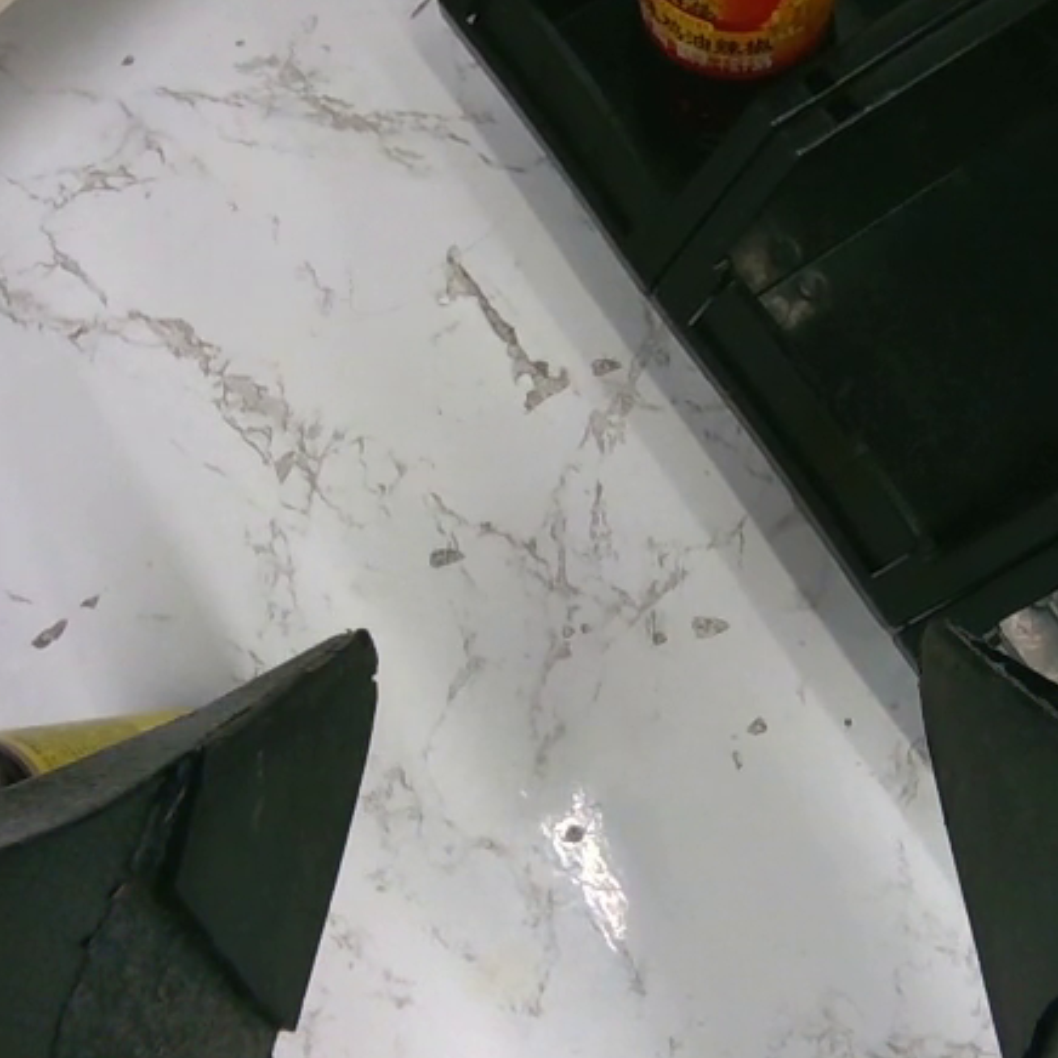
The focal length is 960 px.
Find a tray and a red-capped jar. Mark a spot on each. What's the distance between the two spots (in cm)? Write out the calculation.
Tray: at (935, 362), depth ≈ 30.5 cm
Red-capped jar: at (736, 1), depth ≈ 24.0 cm
Difference across the image ≈ 10.6 cm
Depth difference = 30.5 − 24.0 = 6.5 cm
Total distance = √(difference across the image² + depth difference²) = √(10.6² + 6.5²) = 12.4 cm
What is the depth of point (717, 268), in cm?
26.2
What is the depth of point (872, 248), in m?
0.310
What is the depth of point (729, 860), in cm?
28.4
